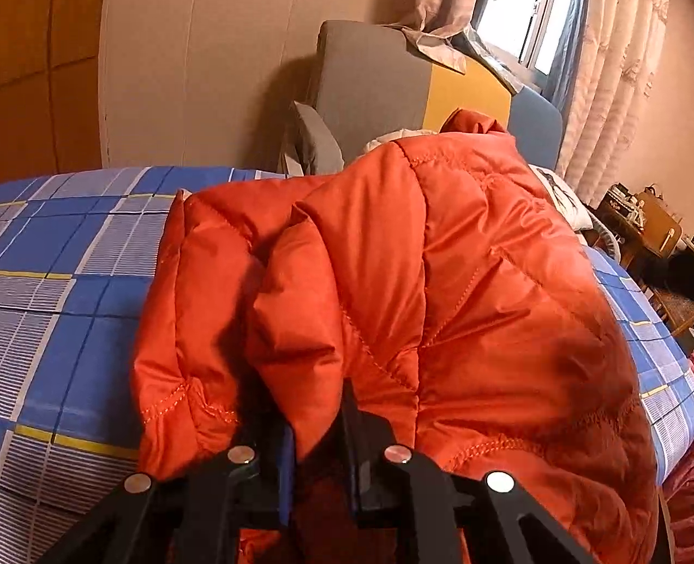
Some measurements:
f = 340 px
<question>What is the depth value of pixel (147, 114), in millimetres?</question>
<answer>1144mm.</answer>
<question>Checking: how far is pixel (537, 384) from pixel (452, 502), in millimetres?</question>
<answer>88mm.</answer>
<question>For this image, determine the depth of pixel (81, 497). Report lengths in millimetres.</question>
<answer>113mm.</answer>
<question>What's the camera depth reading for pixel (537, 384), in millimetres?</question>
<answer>121mm.</answer>
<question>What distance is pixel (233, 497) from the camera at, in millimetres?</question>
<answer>58mm.</answer>
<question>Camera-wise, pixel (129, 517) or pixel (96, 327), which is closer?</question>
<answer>Pixel (129, 517).</answer>
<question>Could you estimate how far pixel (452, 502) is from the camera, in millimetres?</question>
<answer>56mm.</answer>
